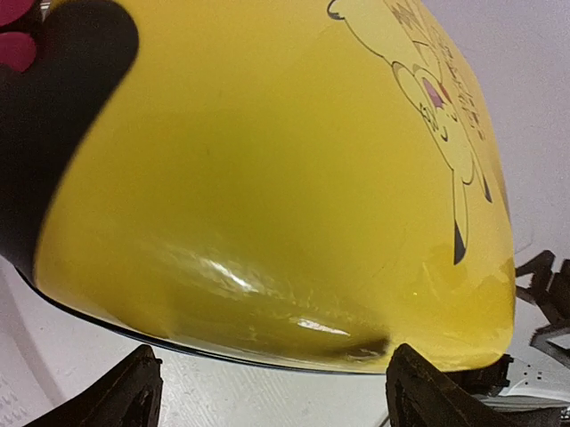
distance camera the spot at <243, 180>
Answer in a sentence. It's roughly 7.8 cm from the lens.
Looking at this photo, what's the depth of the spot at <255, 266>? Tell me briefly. Roughly 7.5 cm from the viewpoint.
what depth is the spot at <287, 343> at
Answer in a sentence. The depth is 8.5 cm.
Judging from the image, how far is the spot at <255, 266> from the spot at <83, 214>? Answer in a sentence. I get 4.4 cm.
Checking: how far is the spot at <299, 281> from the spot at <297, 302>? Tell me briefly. Around 0.6 cm.
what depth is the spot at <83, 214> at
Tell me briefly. 6.0 cm from the camera.
